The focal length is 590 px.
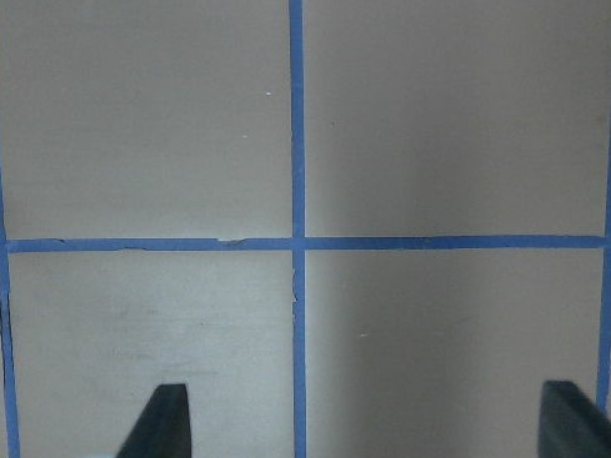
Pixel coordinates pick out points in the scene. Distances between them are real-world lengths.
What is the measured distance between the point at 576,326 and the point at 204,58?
0.357 meters

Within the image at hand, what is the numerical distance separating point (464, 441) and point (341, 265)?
175 millimetres

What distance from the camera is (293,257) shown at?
462 millimetres

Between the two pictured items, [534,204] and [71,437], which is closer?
[534,204]

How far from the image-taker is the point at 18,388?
19.14 inches

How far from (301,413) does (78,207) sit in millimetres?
244

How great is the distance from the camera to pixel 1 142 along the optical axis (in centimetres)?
47.2

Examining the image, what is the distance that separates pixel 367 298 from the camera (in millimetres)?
460

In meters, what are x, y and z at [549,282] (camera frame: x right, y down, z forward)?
(0.190, 0.042, 0.449)

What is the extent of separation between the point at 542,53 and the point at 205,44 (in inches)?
10.02

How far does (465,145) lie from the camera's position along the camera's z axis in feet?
1.466

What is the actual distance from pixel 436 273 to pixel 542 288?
8.3cm

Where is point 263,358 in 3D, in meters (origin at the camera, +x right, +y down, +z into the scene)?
(-0.034, 0.105, 0.470)

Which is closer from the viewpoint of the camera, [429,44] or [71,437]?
[429,44]

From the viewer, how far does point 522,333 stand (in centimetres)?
45.3

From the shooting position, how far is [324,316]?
1.522 ft

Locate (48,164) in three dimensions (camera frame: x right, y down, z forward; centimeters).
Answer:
(-20.4, -5.1, 47.1)

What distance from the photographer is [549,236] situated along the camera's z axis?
1.466ft

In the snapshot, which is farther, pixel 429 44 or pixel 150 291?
pixel 150 291

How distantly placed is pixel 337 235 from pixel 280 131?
0.092 meters

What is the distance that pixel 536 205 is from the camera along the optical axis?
17.55 inches
